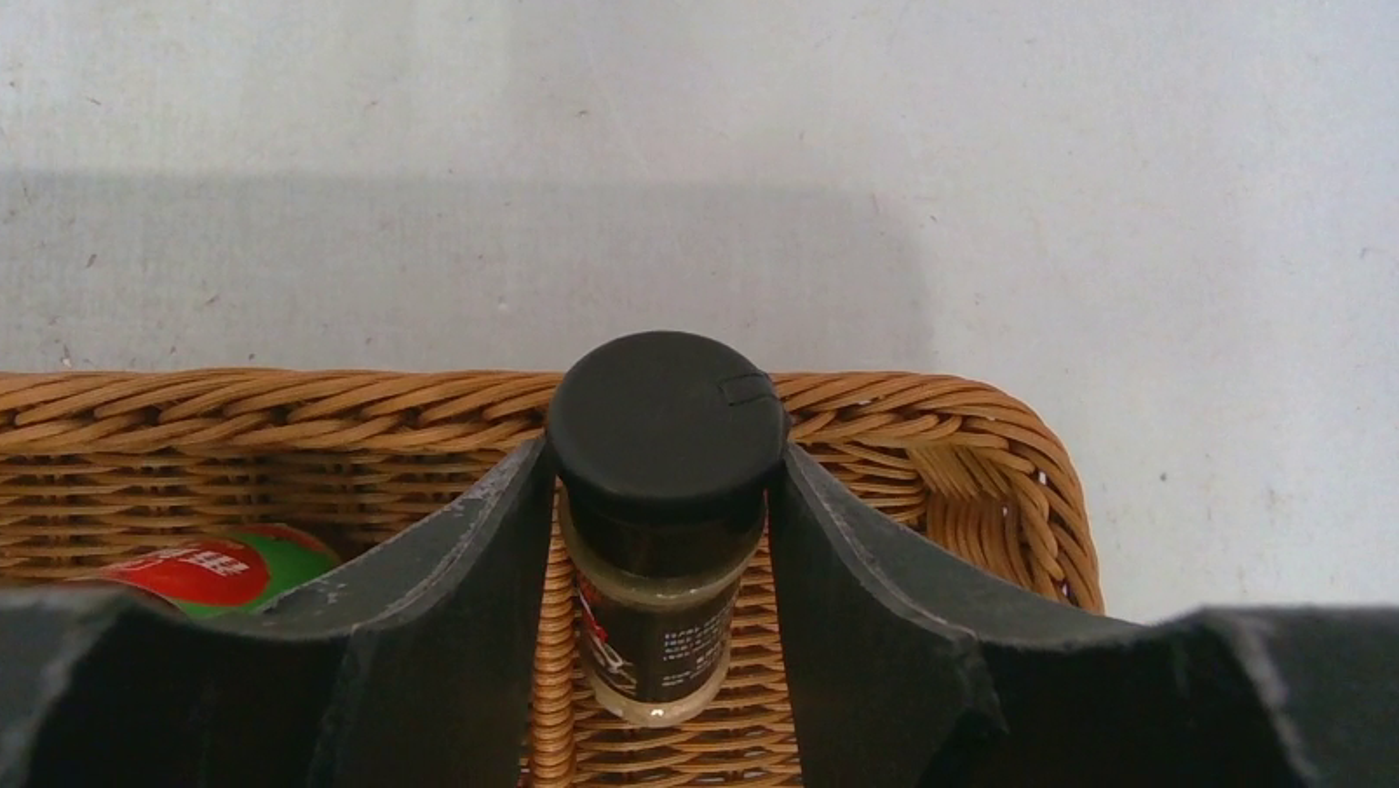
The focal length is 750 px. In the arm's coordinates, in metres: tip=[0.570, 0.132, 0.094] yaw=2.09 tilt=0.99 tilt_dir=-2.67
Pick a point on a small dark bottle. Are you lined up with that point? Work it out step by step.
Small dark bottle: pixel (668, 421)
Where the gripper would land, going straight down: (658, 454)
Gap right in the image: about 0.000 m
Gap up in the image: about 0.006 m
Image right, in the arm's axes = (cos(yaw), sin(yaw)) = (cos(2.09), sin(2.09)) = (-0.496, 0.868)
Image up, in the arm's axes = (-sin(yaw), cos(yaw)) = (-0.868, -0.496)
Move = gap right * image right + gap up * image up = 0.000 * (-0.496, 0.868) + 0.006 * (-0.868, -0.496) = (-0.005, -0.003) m
New position = tip + move = (0.570, 0.132) + (-0.005, -0.003) = (0.565, 0.129) m
Length of the move = sqrt((-0.005)^2 + (-0.003)^2) = 0.006 m
Lined up (within 0.02 m)? 0.006 < 0.02, so yes
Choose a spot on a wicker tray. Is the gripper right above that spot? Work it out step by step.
Wicker tray: pixel (67, 490)
Where the gripper would land, going straight down: (658, 454)
Gap right in the image: about -0.157 m
Gap up in the image: about -0.011 m
Image right, in the arm's axes = (cos(yaw), sin(yaw)) = (cos(2.09), sin(2.09)) = (-0.496, 0.868)
Image up, in the arm's axes = (-sin(yaw), cos(yaw)) = (-0.868, -0.496)
Move = gap right * image right + gap up * image up = -0.157 * (-0.496, 0.868) + (-0.011) * (-0.868, -0.496) = (0.087, -0.131) m
New position = tip + move = (0.570, 0.132) + (0.087, -0.131) = (0.657, 0.001) m
Length of the move = sqrt(0.087^2 + (-0.131)^2) = 0.157 m
Lined up (within 0.02 m)? 0.157 >= 0.02, so no
